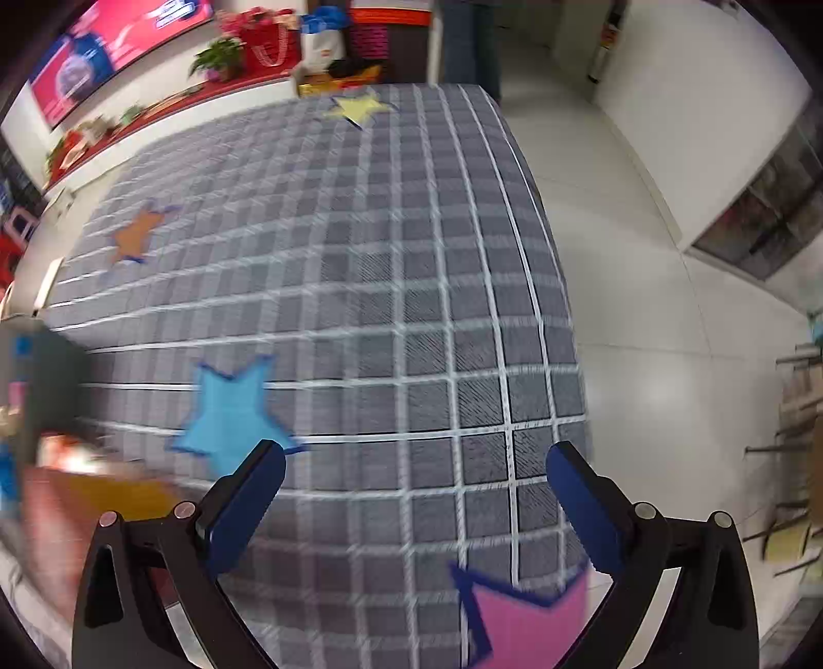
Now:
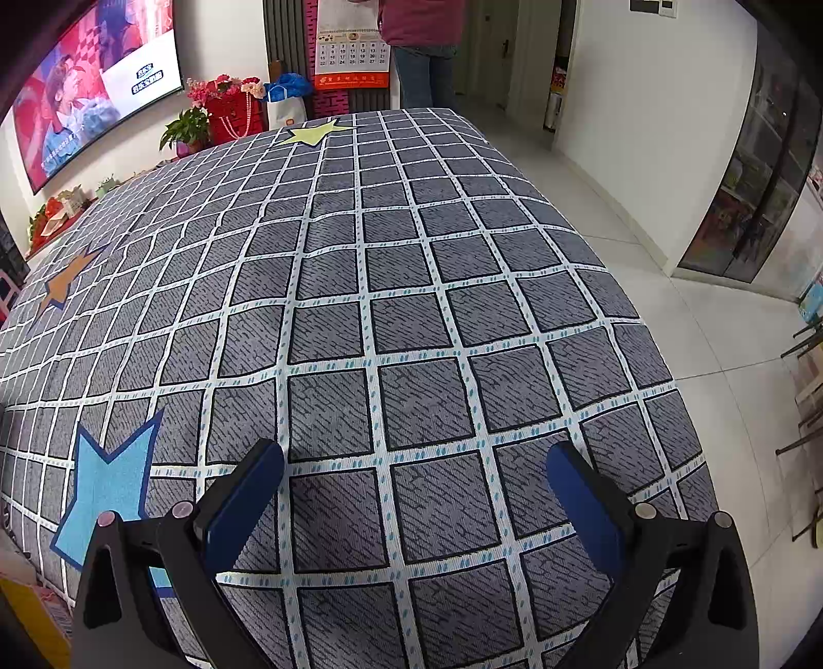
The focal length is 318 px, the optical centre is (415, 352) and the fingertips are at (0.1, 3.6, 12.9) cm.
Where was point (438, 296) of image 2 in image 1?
[441, 286]
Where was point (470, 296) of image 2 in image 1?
[460, 286]
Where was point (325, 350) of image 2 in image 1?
[372, 318]
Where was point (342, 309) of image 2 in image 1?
[382, 291]
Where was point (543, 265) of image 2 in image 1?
[511, 270]
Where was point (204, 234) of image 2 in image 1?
[273, 214]
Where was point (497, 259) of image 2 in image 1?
[482, 260]
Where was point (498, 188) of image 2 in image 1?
[499, 196]
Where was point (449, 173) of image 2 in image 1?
[465, 175]
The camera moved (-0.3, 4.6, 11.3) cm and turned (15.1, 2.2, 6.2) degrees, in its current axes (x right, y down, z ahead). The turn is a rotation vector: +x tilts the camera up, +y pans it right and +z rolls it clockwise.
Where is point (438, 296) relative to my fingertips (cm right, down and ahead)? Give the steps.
Same point in image 1: (441, 286)
Lens distortion: small
Without the rotation = (441, 286) rotated by (-15.1, -2.2, -6.2) degrees = (426, 369)
Parallax in y = 369 - 296 = 73 px
Pixels from centre = 369 - 352 = 17 px
Depth = (focal length · move down - pixels from centre · move ahead) / parallax = (318 · 4.6 - 17 · 11.3) / 73 = (1462.8 - 192.1) / 73 = 1270.7 / 73 = 17.4 cm
Right of the camera = (x - centre x) · depth / focal length = (438 - 415) · 17.4 / 318 = 1.3 cm
Down from the camera = (y - centre y) · depth / focal length = (296 - 352) · 17.4 / 318 = -3.1 cm
From the fingertips = (right, down, depth) - fingertips = (1.3, -3.1, 17.4) - (0.1, 3.6, 12.9) = (1.2, -6.7, 4.5) cm
Is that point where the fingertips would close? no
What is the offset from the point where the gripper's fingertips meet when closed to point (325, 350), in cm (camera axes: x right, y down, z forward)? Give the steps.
Same point in image 1: (372, 318)
Lens distortion: small
Without the rotation = (372, 318) rotated by (-15.1, -2.2, -6.2) degrees = (360, 408)
Parallax in y = 408 - 350 = 58 px
Pixels from centre = 408 - 352 = 56 px
Depth = (focal length · move down - pixels from centre · move ahead) / parallax = (318 · 4.6 - 56 · 11.3) / 58 = (1462.8 - 632.8) / 58 = 830 / 58 = 14.3 cm
Right of the camera = (x - centre x) · depth / focal length = (325 - 415) · 14.3 / 318 = -4.0 cm
Down from the camera = (y - centre y) · depth / focal length = (350 - 352) · 14.3 / 318 = -0.1 cm
From the fingertips = (right, down, depth) - fingertips = (-4.0, -0.1, 14.3) - (0.1, 3.6, 12.9) = (-4.1, -3.7, 1.4) cm
Is that point where the fingertips would close? no
